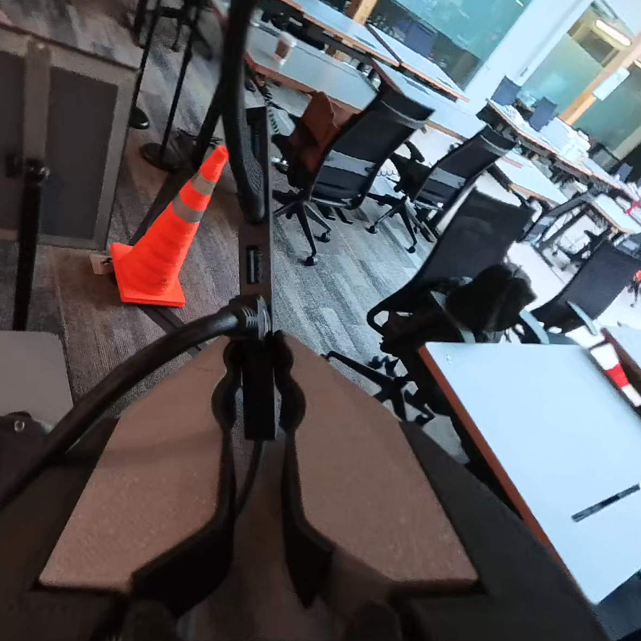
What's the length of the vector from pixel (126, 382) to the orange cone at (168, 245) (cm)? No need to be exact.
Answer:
I get 177 cm.
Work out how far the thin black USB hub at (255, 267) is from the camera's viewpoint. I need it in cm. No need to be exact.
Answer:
13 cm from the camera.
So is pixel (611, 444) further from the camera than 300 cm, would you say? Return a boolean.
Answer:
False
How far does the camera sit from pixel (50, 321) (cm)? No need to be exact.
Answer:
Estimated at 153 cm.
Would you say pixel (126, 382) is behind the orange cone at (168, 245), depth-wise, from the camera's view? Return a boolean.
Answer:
False
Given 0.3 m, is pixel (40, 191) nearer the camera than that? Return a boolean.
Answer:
False
